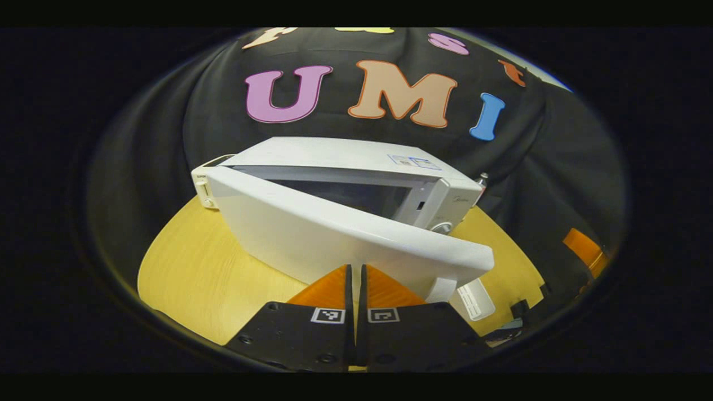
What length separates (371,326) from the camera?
0.199ft

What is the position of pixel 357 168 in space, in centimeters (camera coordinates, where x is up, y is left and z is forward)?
(4.4, -0.1, 21.9)

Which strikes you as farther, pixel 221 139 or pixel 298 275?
pixel 221 139

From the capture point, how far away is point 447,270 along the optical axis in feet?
0.40

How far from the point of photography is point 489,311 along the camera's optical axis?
0.20 meters

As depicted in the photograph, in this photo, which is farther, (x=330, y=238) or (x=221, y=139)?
(x=221, y=139)

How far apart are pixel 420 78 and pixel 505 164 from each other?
1.618 feet

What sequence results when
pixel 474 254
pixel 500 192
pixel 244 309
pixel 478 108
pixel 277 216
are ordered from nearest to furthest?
1. pixel 474 254
2. pixel 277 216
3. pixel 244 309
4. pixel 478 108
5. pixel 500 192

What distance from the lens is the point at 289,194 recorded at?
0.512 ft

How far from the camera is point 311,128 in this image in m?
0.53

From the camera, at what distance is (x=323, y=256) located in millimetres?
173

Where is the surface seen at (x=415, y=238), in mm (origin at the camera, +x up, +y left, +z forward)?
(-33, -45, 130)

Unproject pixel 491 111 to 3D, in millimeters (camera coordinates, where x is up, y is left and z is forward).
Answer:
(381, -501, 449)

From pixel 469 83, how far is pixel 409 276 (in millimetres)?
728

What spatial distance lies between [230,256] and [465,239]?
611 mm

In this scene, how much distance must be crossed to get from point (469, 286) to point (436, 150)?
0.52 m

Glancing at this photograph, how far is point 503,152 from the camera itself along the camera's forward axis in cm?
50.7

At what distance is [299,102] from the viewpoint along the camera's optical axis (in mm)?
478

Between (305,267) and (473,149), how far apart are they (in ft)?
2.31

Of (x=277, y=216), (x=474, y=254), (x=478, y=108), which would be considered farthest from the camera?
(x=478, y=108)

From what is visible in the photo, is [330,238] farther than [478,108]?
No

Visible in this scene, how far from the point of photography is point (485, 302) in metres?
0.22

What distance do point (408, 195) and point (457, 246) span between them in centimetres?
14.7
